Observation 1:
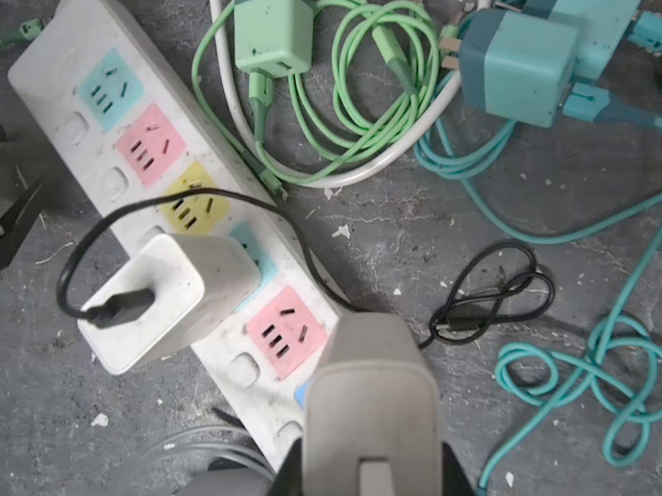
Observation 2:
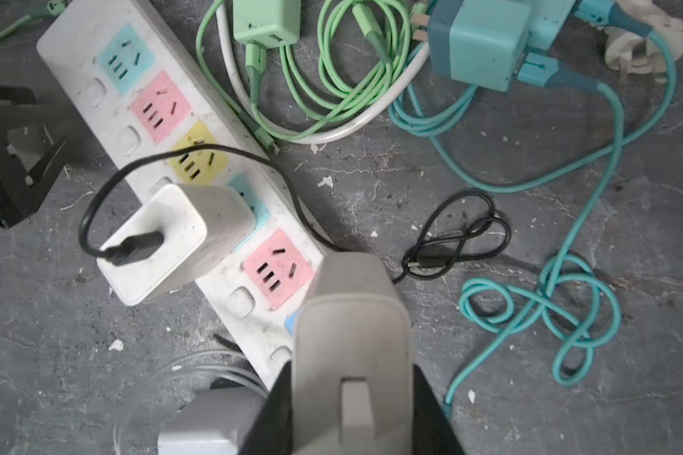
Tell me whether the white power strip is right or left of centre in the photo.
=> left
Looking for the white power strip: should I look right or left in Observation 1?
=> left
